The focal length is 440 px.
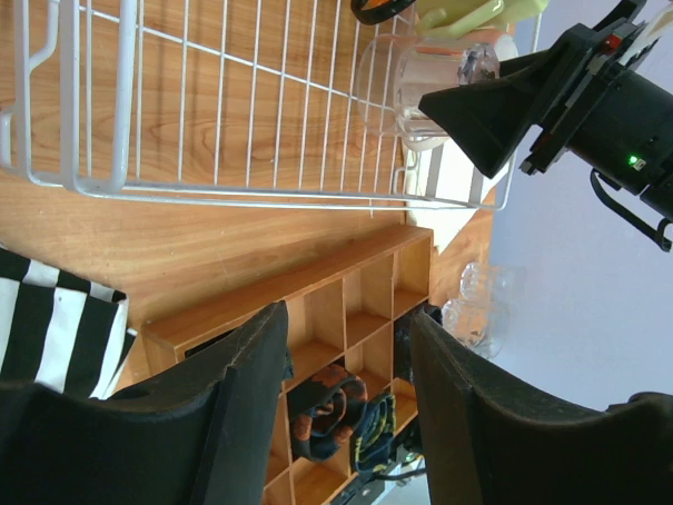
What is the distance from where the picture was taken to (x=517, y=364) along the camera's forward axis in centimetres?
88.6

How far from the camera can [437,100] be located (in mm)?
312

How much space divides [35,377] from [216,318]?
11.5 centimetres

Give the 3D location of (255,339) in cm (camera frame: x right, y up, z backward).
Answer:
(-2.0, -2.1, -10.6)

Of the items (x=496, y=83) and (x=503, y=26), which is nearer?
(x=496, y=83)

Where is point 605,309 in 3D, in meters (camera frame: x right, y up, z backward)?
(0.483, -0.103, -0.756)

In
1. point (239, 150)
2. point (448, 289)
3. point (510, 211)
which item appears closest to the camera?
point (239, 150)

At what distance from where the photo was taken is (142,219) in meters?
0.308

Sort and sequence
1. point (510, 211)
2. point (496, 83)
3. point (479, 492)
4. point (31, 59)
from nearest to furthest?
point (479, 492) < point (31, 59) < point (496, 83) < point (510, 211)

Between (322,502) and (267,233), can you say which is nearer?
(267,233)

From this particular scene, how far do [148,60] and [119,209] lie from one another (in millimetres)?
101

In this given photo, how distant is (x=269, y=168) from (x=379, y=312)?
0.706ft

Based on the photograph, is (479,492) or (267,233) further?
(267,233)

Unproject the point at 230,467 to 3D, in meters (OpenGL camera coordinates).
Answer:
(-0.020, -0.041, -0.082)

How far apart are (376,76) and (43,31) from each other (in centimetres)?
29.8

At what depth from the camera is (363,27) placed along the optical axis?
440 mm

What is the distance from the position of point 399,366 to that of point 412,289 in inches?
4.20

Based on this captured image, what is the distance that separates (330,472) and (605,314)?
575 millimetres

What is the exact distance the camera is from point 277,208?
400 mm

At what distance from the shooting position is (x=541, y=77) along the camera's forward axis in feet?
0.813

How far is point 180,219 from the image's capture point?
0.329 meters

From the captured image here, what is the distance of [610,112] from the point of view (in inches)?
9.83

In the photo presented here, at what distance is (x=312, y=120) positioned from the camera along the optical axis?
413 millimetres
